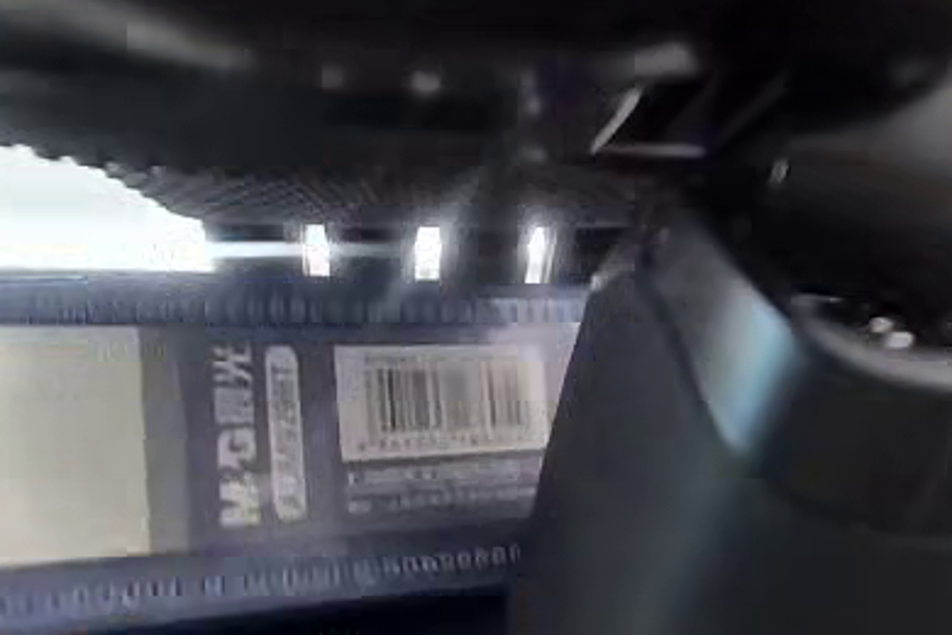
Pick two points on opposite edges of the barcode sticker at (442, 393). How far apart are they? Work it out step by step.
True size: about 1.3 cm
Opposite edges: (440, 345), (445, 457)
Apparent size = sqrt((445 - 440)^2 + (457 - 345)^2) = 112 px
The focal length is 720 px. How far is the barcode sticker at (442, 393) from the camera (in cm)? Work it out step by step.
Depth = focal length * true size / apparent size = 720 * 1.3 / 112 = 8.4 cm
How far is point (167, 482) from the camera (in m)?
0.078
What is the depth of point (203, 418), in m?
0.080
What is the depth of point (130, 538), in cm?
7.7
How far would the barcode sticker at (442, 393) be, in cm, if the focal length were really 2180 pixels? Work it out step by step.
Depth = focal length * true size / apparent size = 2180 * 1.3 / 112 = 25.3 cm
